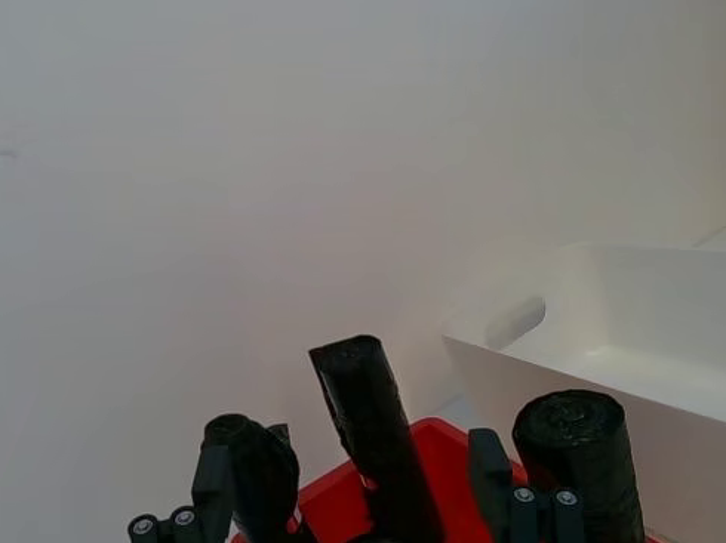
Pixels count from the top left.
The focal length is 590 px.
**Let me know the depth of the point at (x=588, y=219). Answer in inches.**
Around 26.4 inches

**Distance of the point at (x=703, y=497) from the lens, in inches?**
Around 13.6 inches

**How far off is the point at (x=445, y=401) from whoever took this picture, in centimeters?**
Around 60.0 centimeters

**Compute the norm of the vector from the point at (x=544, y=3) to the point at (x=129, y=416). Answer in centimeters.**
Around 54.7 centimeters

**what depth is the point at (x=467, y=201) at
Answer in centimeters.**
Around 57.7 centimeters

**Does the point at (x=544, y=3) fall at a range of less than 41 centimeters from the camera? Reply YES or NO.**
NO

